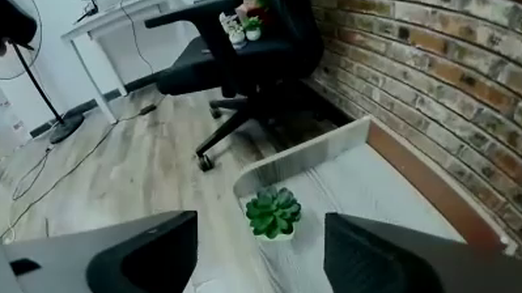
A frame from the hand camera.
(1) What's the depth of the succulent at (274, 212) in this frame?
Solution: The succulent at (274, 212) sits 23.9 centimeters from the camera.
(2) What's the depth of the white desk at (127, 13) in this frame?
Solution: The white desk at (127, 13) sits 103.0 centimeters from the camera.
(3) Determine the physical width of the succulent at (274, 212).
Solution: For the succulent at (274, 212), the width is 7.0 centimeters.
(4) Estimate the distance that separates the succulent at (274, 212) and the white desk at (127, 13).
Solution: The estimated distance from the white desk at (127, 13) to the succulent at (274, 212) is 140.1 centimeters.
